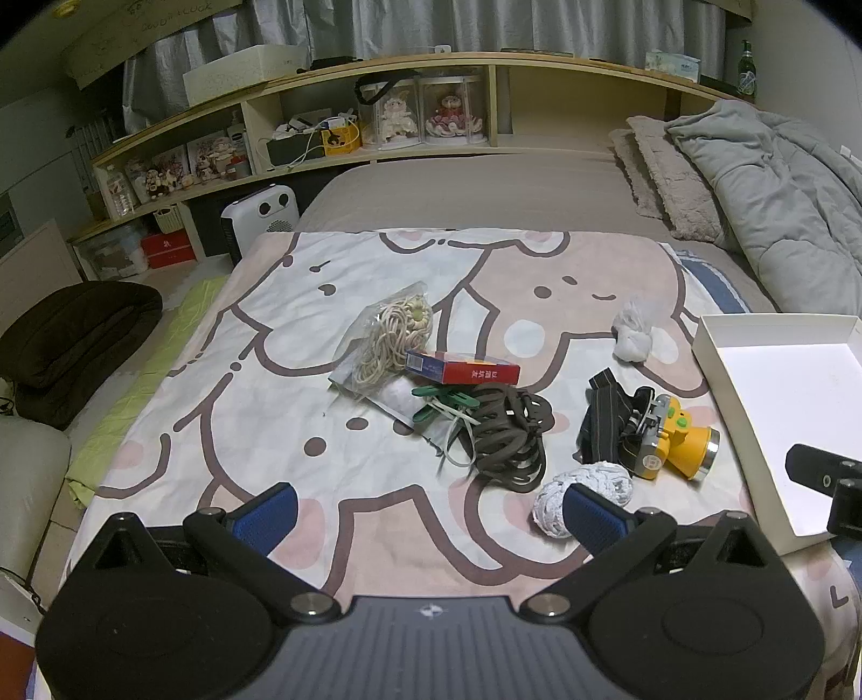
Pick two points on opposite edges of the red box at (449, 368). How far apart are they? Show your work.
Actual span ~ 10.4 cm
Endpoints: (405, 363), (519, 376)
Span in pixels = sqrt((519 - 405)**2 + (376 - 363)**2) = 115 px
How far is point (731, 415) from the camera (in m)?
0.312
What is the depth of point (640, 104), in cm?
94.7
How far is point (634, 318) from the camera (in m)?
0.397
